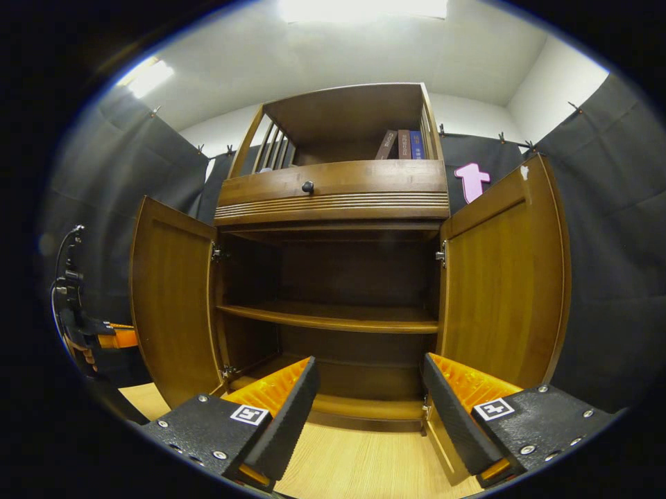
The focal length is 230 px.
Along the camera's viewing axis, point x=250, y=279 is 730 millimeters out.
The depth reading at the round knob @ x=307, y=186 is 475 millimeters.
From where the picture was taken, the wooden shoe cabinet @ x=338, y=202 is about 474 millimeters away.
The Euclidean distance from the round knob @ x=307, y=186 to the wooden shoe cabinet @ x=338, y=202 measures 80 millimeters.
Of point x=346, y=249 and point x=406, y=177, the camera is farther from point x=346, y=249.
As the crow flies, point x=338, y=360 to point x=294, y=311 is 414 millimeters.
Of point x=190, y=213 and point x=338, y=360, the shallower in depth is point x=338, y=360.
